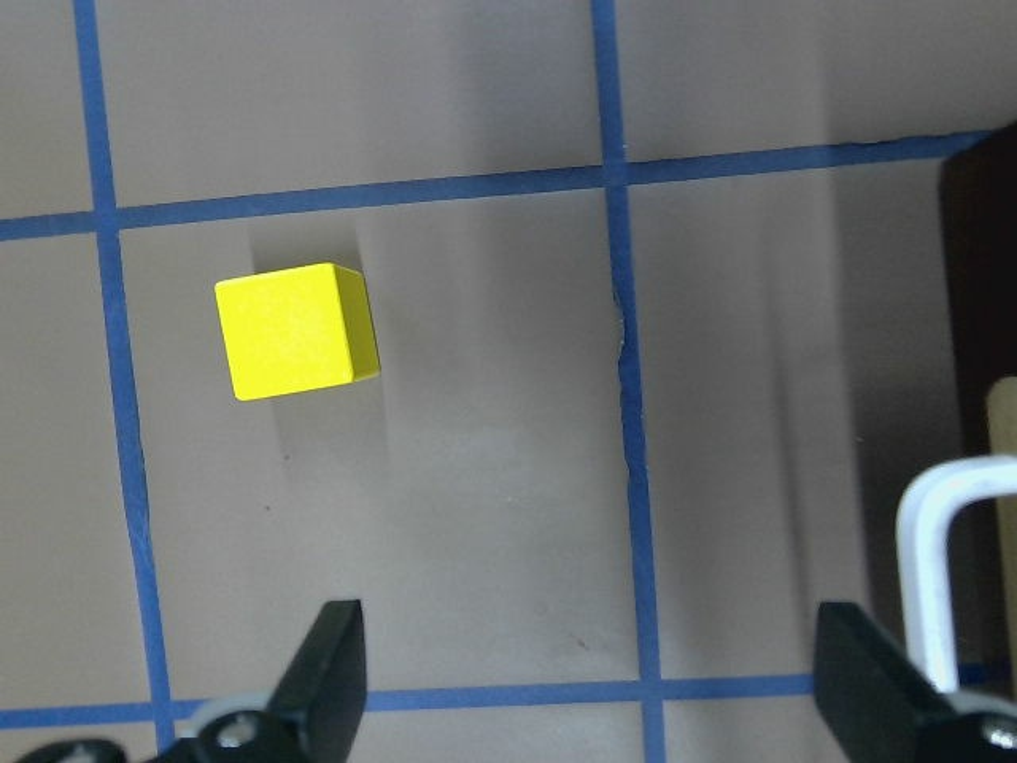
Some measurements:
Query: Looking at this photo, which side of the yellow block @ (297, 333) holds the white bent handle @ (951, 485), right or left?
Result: right
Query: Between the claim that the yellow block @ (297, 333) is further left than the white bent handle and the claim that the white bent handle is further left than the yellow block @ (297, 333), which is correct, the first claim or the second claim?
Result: the first claim
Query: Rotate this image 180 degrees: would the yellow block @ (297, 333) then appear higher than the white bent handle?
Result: no
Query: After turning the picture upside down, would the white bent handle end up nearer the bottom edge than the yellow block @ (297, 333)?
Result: no
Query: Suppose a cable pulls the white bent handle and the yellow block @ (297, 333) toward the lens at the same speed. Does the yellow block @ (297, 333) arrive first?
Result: no
